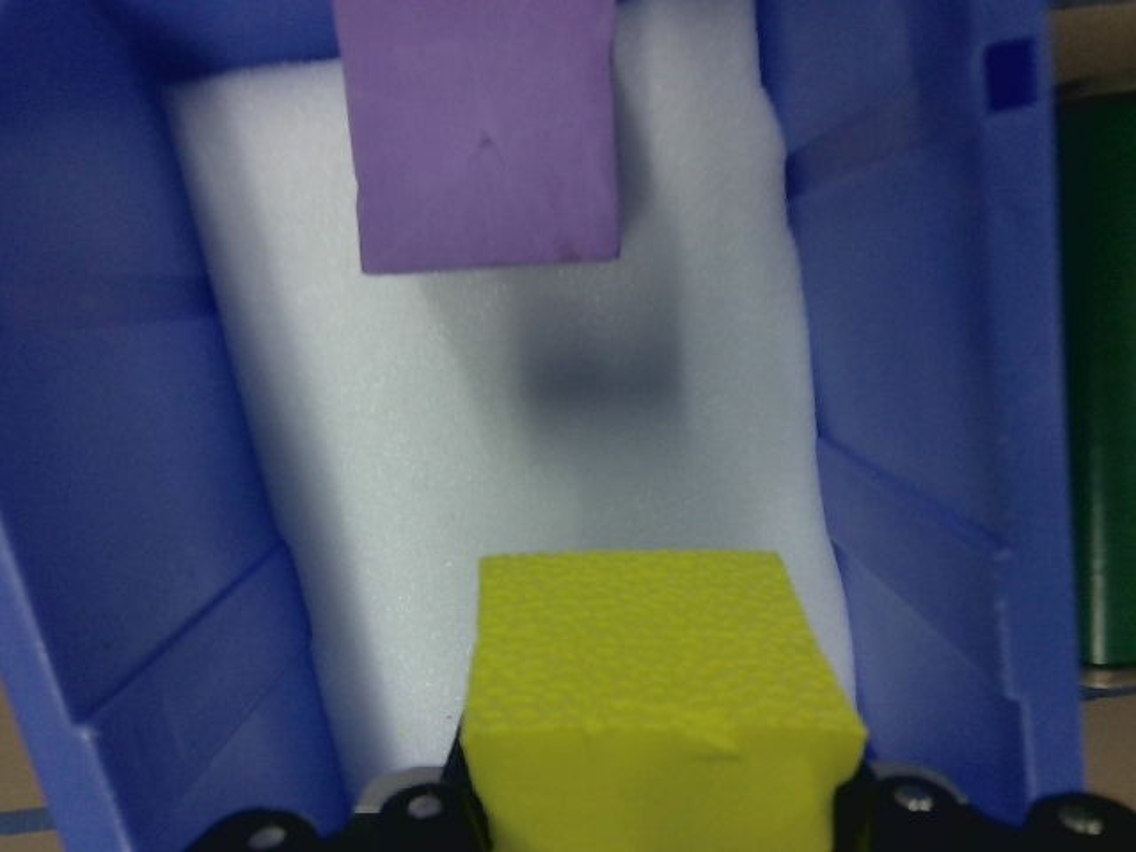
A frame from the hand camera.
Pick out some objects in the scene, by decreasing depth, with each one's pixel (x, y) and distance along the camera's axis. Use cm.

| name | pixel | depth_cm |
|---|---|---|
| white foam sheet | [410, 430] | 25.6 |
| green cylindrical can | [1097, 134] | 19.8 |
| blue plastic bin | [157, 670] | 19.2 |
| purple foam block | [483, 134] | 17.4 |

